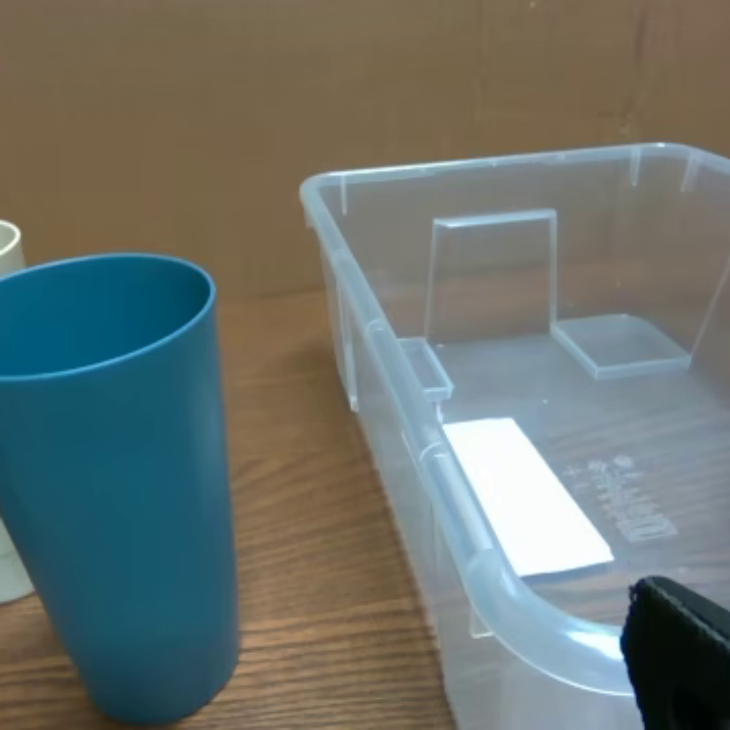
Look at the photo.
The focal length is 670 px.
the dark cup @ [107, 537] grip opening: 74 mm
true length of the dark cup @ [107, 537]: 175 mm
